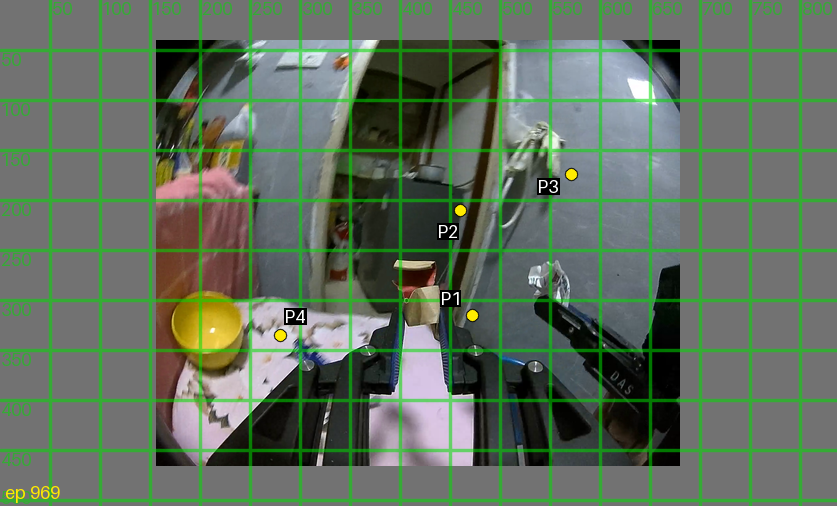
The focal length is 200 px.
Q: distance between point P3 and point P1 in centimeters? 87.1 centimeters
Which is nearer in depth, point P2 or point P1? Point P1
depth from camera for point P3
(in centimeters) 58.9 centimeters
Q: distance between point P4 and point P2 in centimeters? 123.1 centimeters
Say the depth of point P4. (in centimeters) 25.7 centimeters
